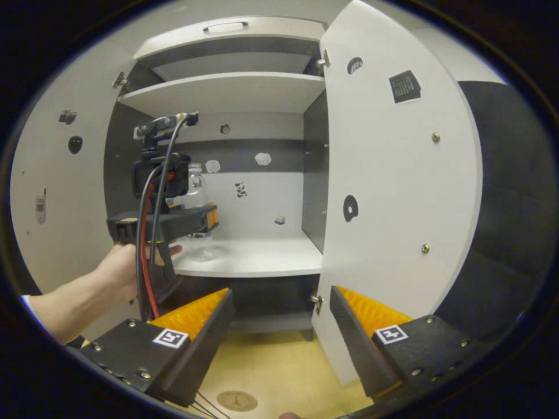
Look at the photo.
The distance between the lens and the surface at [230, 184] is 0.56 metres.
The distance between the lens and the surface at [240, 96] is 0.40 metres.
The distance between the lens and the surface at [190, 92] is 0.33 metres.
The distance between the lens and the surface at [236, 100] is 0.42 metres.
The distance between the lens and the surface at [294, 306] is 0.47 metres.
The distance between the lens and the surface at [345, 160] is 0.26 metres.
